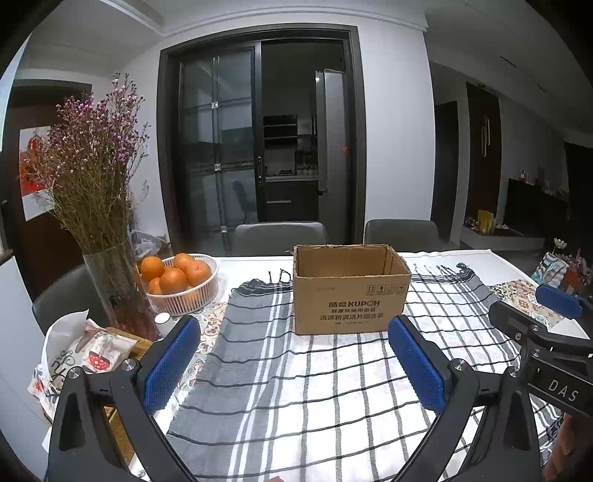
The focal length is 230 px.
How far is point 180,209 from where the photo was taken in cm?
171.9

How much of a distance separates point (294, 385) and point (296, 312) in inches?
5.72

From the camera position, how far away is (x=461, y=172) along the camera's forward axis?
7.504 ft

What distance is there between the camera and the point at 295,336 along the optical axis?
46.0 cm

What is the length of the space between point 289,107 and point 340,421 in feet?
12.16

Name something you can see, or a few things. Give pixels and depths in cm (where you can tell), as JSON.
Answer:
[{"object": "checked cloth", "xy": [315, 378], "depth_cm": 36.1}, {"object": "open brown cardboard box", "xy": [350, 289], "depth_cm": 40.9}, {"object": "tissue pack", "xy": [85, 349]}]

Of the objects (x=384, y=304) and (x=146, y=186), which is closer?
(x=384, y=304)

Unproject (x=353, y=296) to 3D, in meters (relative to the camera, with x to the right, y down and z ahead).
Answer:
(0.112, 0.083, 0.415)

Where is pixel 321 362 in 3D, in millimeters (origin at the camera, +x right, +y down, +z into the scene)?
(52, 209, 395)

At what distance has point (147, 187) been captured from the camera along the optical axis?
1514 millimetres

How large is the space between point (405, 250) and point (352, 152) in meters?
0.98

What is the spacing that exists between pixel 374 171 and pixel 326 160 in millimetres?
409

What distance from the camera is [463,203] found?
2.35 meters

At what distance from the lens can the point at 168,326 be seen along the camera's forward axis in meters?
0.41

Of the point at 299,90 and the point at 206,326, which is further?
the point at 299,90

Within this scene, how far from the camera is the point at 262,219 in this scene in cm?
173.2

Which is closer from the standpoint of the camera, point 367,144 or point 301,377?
point 301,377

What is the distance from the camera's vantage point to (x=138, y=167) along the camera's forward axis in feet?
4.74
